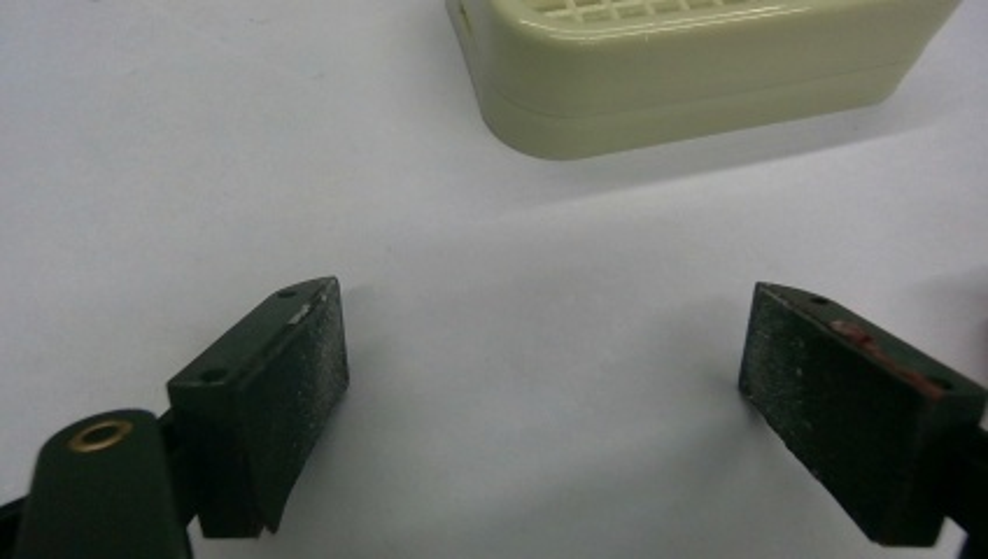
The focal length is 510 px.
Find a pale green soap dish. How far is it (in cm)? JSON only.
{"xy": [604, 75], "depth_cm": 11.0}
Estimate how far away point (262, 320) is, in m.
0.07
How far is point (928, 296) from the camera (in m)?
0.11
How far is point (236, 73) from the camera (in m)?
0.14
